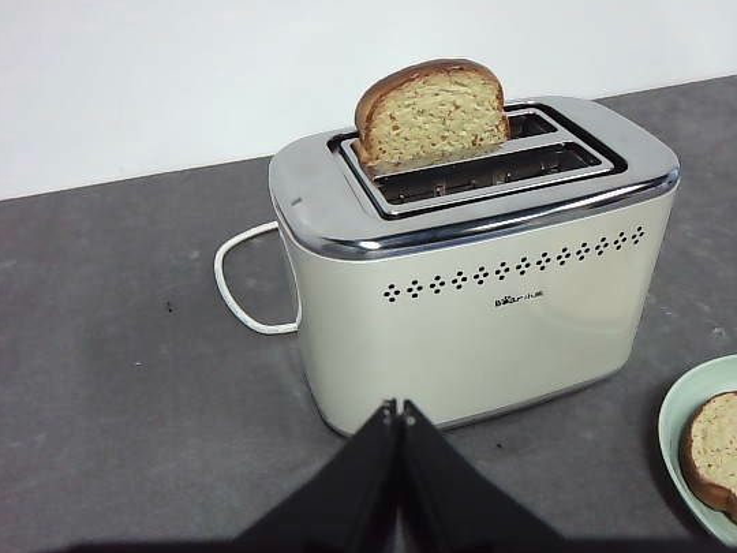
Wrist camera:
nearer item, the surface at (704, 210) vs the table at (116, 377) ... table at (116, 377)
the toaster at (483, 295) to the table at (116, 377) straight line (centimetres) ... 32
straight-line distance the surface at (149, 377) to the surface at (441, 187) (centimetres) ... 29
the surface at (483, 47)–the surface at (74, 430) distance (centimetres) ... 66
the surface at (103, 531) camera range (centimetres) ... 41
